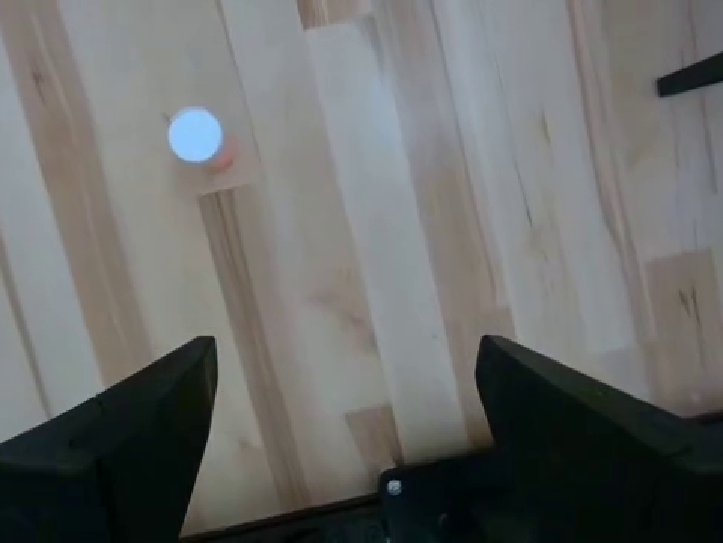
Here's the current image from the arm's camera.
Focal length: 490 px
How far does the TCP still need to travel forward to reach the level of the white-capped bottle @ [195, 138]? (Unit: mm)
Around 152 mm forward.
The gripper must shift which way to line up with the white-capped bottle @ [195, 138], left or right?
I'm going with left.
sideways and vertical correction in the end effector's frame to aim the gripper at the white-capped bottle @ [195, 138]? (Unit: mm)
Go 65 mm left and 35 mm up.
